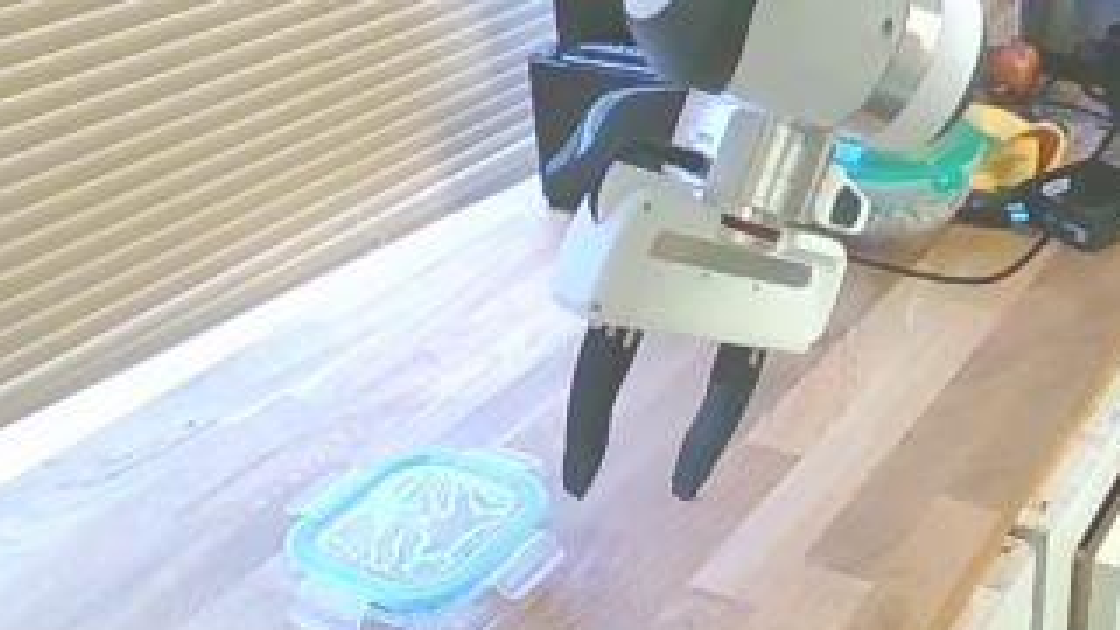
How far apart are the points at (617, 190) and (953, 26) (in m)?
0.184
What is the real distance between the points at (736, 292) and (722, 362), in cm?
5.9
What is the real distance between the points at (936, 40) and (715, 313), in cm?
20.5
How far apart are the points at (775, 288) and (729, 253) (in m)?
0.047
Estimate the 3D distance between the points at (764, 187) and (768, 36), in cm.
13.2
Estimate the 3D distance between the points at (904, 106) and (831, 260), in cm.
18.2
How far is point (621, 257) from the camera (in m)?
0.695
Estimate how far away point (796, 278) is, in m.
0.808
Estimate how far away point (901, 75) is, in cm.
64.0
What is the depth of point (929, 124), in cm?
66.2
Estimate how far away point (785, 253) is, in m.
0.793
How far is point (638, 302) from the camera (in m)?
0.715
